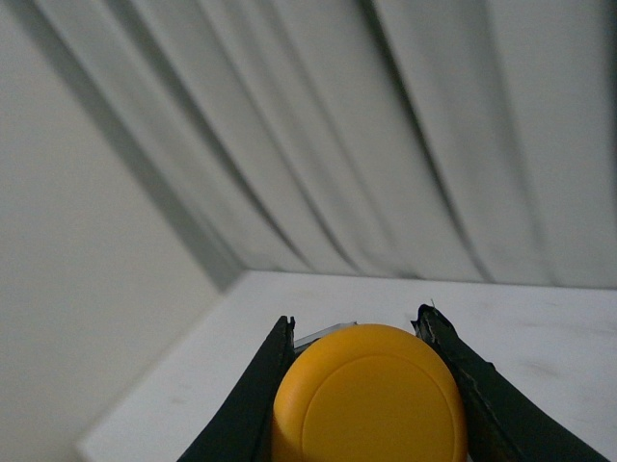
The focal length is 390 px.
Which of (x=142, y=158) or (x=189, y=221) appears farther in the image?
(x=189, y=221)

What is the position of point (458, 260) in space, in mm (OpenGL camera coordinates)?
(208, -34, -534)

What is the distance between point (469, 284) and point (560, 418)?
0.226 metres

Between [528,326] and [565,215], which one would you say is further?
[528,326]

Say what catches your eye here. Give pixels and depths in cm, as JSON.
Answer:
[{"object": "yellow button", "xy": [368, 395], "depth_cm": 7.0}]

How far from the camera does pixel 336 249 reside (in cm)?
68.3

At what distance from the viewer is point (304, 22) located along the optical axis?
38.9 centimetres

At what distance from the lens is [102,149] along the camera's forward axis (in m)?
0.751

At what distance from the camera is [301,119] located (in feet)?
1.621

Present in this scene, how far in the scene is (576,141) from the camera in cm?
32.5

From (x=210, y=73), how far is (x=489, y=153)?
38.2 cm

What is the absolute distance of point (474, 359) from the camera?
80 mm

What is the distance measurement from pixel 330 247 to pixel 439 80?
379mm

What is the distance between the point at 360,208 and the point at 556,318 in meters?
0.283

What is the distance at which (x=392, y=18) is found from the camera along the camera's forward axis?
33.8cm

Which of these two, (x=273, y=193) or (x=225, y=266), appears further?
(x=225, y=266)

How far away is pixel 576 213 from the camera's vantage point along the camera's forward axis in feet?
1.229

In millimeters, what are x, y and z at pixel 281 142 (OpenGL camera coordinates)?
(-40, 133, -547)
